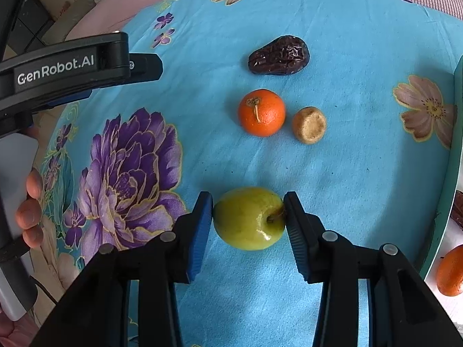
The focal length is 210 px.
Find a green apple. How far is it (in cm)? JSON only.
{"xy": [247, 216], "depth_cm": 10.7}
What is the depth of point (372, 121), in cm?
14.2
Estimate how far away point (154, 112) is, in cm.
21.1
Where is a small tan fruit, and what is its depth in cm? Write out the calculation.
Pixel: (308, 122)
Edge pixels: (309, 106), (309, 144)
Apparent size = 144 − 106 = 38 px
Physical size ≈ 2.6 cm
Depth = focal length × physical size / apparent size = 210 × 2.6 / 38 = 14.4 cm
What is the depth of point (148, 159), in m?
0.18
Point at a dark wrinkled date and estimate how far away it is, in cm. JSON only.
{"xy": [285, 56], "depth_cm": 16.5}
